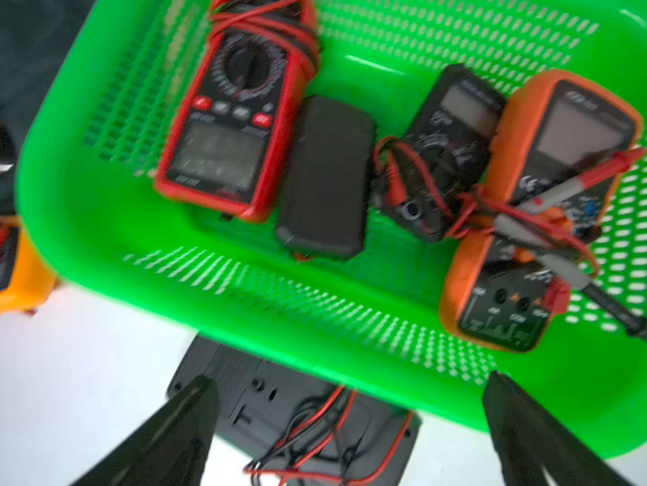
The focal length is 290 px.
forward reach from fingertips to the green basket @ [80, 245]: 2.9 in
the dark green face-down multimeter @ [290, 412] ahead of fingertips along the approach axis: 2.5 in
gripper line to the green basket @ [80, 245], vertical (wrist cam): 0.3 in up
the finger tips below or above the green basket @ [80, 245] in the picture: Below
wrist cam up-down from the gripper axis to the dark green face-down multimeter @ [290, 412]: 4.4 in down
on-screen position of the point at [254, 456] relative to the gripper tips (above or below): Below
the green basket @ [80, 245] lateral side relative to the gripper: Left
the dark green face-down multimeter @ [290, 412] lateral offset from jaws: 1.6 in left
